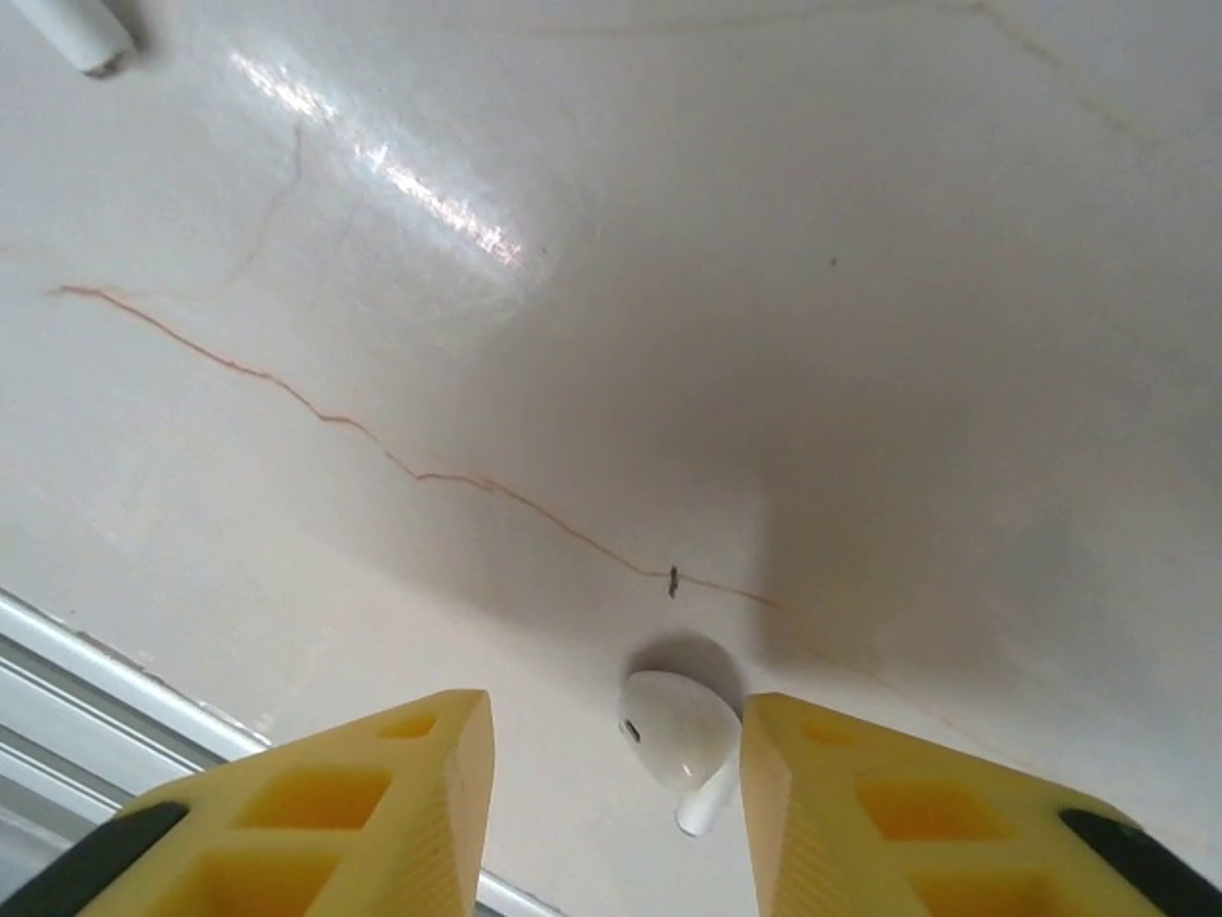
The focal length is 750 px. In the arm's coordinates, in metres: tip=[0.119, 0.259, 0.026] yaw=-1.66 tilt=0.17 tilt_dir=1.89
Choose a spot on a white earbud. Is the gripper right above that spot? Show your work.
White earbud: at (680, 726)
Where the gripper would land: (630, 663)
Gap right in the picture ≈ 0.007 m
Gap up in the picture ≈ -0.004 m
Picture right, in the arm's axes = (cos(yaw), sin(yaw)) = (cos(-1.66), sin(-1.66)) = (-0.089, -0.996)
Picture up, in the arm's axes = (-sin(yaw), cos(yaw)) = (0.996, -0.089)
Move = gap right * picture right + gap up * picture up = 0.007 * (-0.089, -0.996) + (-0.004) * (0.996, -0.089) = (-0.005, -0.007) m
New position = tip + move = (0.119, 0.259) + (-0.005, -0.007) = (0.114, 0.252) m
Distance to move = sqrt((-0.005)^2 + (-0.007)^2) = 0.009 m
Lined up (within 0.02 m)? 0.009 < 0.02, so yes
